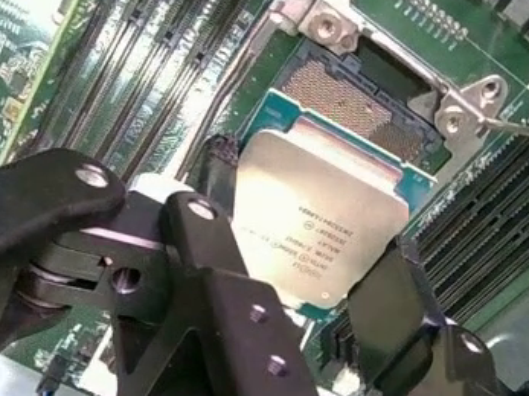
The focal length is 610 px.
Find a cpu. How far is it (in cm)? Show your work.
Pixel: (320, 227)
Edge pixels: (234, 168), (382, 253)
Span in the image = sqrt((382 - 234)**2 + (253 - 168)**2) = 171 px
Physical span ~ 4.3 cm
Distance = focal length * physical span / span in the image = 610 * 4.3 / 171 = 15.3 cm
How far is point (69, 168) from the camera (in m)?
0.106
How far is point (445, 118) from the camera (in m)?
0.172
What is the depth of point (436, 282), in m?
0.212
